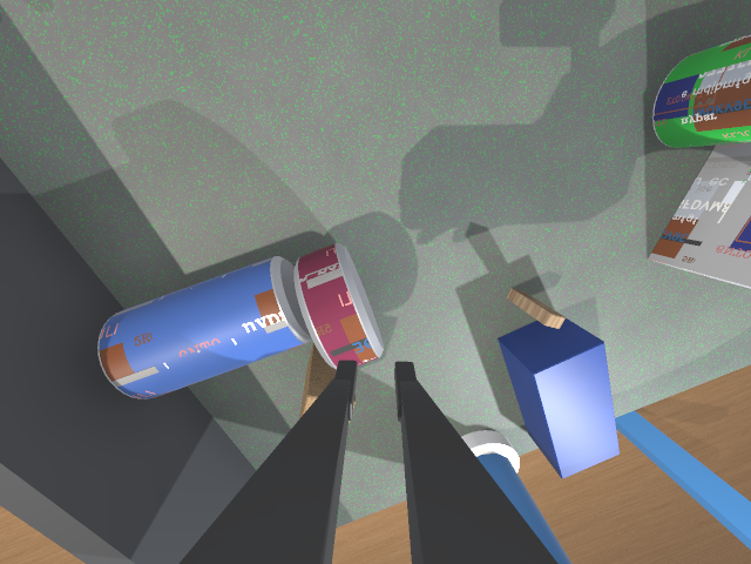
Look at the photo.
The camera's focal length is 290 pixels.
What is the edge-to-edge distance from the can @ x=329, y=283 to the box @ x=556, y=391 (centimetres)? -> 12.7
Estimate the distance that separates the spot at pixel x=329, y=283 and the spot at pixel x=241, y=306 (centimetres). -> 5.8
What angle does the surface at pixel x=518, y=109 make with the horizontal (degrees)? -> 0
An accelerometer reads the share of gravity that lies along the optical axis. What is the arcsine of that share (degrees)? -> 68
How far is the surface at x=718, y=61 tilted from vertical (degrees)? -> 0
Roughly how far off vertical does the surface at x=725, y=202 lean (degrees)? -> 0
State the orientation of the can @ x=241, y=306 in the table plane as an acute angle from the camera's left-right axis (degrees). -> 18
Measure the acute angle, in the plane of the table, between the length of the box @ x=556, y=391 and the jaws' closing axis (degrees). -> 65
